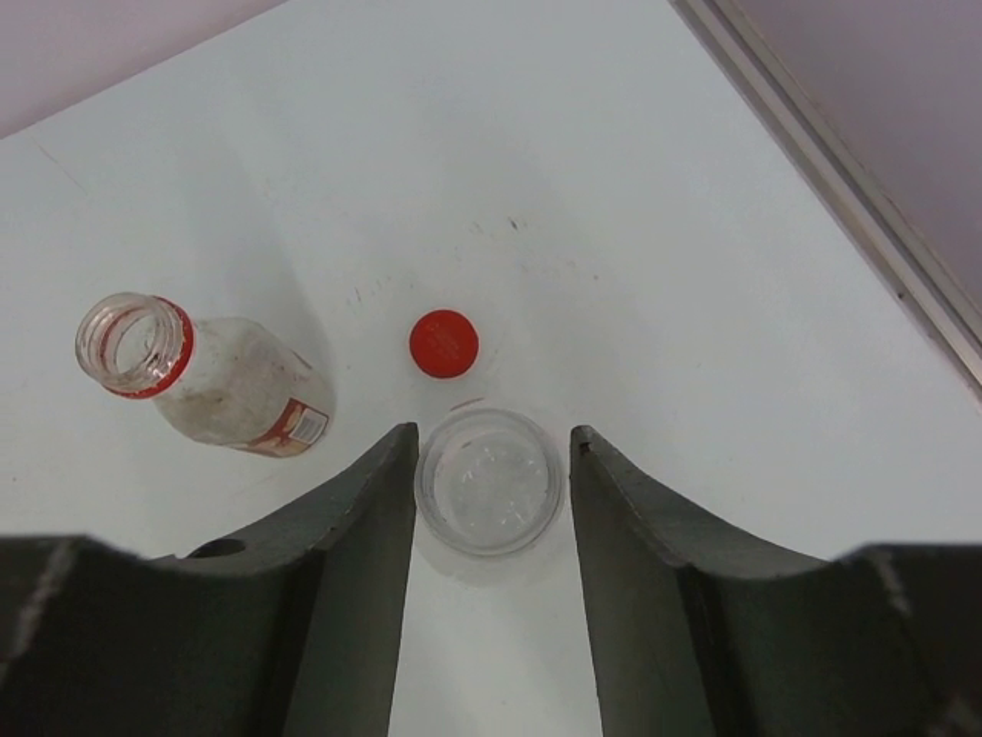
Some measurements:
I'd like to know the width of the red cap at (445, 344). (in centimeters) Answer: Best guess: 4.0 centimeters.
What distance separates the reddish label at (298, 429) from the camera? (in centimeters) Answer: About 31.3 centimeters.
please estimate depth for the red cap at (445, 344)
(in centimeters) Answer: I'd estimate 34.9 centimeters.
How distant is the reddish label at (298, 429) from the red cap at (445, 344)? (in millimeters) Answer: It's about 94 millimeters.
